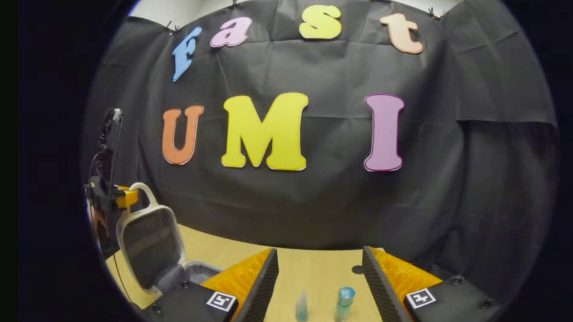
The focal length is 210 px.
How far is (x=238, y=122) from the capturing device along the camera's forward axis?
0.840 meters

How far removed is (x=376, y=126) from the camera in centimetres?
72.3

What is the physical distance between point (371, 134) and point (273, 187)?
0.456 meters

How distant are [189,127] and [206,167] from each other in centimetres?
23.5

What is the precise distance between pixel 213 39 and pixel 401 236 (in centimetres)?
141.6

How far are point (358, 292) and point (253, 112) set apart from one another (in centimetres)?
84.6

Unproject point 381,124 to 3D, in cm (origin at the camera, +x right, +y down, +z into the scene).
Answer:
(35.9, -16.6, 71.9)

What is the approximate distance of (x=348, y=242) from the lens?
31.46 inches

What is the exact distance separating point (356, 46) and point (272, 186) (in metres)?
0.766

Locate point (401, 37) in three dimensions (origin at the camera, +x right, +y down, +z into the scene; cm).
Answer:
(49.6, -67.5, 68.6)

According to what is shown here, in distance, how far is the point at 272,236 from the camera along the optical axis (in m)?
0.870

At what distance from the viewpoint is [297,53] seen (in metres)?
0.770

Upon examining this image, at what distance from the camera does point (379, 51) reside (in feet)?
2.313

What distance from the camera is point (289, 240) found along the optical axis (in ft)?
2.808

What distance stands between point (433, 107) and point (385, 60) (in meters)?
0.310

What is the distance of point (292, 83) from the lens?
2.571ft

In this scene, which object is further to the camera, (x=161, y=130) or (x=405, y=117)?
(x=161, y=130)

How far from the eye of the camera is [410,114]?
704 mm

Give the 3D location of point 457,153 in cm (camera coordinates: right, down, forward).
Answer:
(73.2, -5.7, 67.0)
